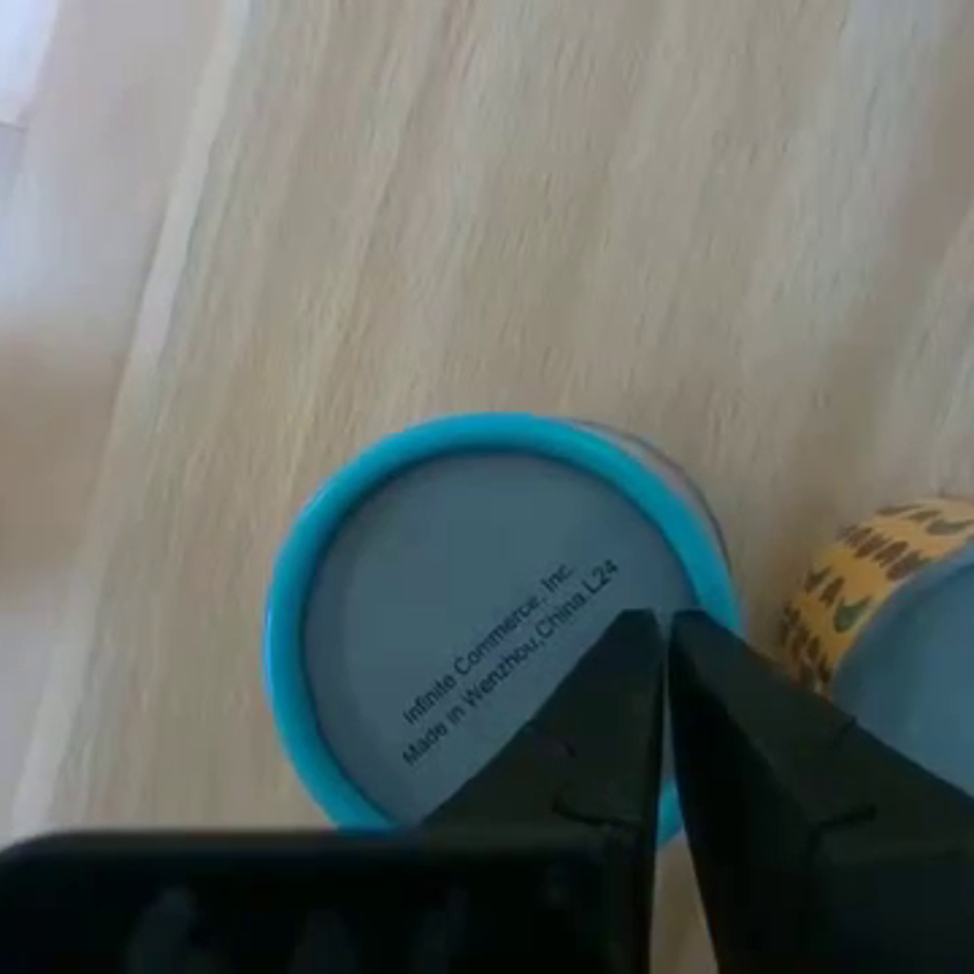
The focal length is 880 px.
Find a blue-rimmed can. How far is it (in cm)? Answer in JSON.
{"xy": [445, 607], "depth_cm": 11.3}
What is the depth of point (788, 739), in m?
0.071
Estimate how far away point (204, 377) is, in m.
0.173
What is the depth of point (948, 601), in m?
0.108
